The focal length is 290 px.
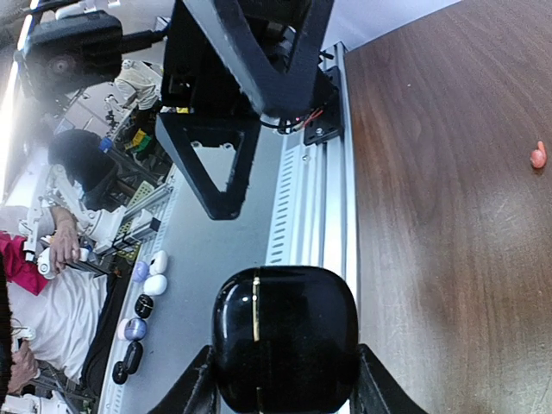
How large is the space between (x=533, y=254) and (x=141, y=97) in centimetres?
385.5

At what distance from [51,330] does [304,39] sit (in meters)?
0.949

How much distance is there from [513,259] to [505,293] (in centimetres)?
3.0

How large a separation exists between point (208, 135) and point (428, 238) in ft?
0.707

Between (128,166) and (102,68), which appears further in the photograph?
(128,166)

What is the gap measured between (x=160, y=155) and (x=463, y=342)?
3439 millimetres

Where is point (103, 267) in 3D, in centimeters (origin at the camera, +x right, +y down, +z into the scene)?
(-58.8, 20.8, 83.7)

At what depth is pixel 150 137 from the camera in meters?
3.033

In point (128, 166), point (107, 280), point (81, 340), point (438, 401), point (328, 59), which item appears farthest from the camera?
point (128, 166)

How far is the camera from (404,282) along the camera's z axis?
0.811 ft

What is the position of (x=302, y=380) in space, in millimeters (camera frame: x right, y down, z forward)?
(6, 49, 71)

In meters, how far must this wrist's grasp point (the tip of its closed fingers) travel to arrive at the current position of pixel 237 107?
0.145

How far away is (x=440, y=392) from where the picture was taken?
0.174 meters

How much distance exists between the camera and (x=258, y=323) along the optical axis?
74mm

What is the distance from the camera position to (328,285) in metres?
0.078

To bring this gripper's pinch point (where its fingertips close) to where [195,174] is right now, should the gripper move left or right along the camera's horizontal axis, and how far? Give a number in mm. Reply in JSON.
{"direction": "left", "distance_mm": 44}

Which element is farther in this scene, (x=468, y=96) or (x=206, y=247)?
(x=206, y=247)

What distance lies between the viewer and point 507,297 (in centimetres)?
17.7

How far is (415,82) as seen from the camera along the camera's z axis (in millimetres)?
370

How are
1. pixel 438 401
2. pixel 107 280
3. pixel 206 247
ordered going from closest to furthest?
pixel 438 401 < pixel 206 247 < pixel 107 280

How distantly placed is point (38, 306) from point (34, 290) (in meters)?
0.050

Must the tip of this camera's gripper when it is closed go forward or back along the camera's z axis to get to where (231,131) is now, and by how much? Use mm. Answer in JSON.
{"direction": "forward", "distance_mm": 77}

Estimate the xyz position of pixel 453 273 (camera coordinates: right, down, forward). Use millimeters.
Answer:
(151, 60, 220)

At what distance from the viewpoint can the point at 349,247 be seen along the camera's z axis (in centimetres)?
30.6

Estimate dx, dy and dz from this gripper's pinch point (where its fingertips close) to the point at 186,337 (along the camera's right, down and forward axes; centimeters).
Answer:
(-14.3, 14.6, 30.6)

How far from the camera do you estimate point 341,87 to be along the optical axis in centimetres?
47.9

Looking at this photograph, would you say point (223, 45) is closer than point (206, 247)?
Yes
